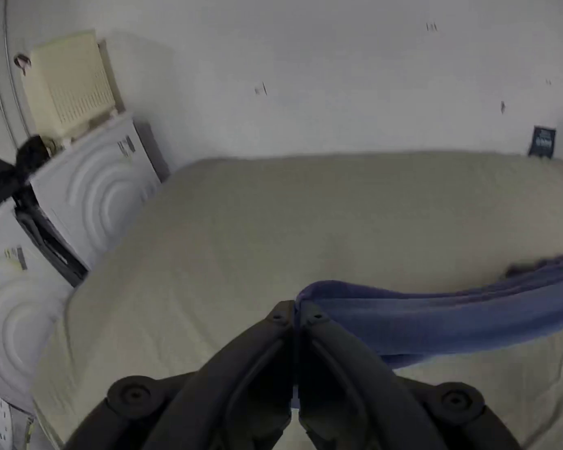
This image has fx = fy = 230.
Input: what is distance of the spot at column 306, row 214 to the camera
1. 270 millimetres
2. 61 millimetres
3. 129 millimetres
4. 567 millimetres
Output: 4. 567 millimetres
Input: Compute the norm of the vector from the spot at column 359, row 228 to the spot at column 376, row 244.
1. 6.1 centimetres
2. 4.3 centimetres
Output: 1. 6.1 centimetres
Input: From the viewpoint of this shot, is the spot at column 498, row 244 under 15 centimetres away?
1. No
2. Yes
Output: 1. No
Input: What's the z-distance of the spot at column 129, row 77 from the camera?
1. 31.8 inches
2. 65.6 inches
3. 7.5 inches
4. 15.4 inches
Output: 1. 31.8 inches
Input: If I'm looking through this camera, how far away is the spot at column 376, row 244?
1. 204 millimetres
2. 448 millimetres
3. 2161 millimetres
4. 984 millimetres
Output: 2. 448 millimetres
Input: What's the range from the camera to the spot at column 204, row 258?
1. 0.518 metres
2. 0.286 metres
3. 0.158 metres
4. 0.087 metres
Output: 1. 0.518 metres
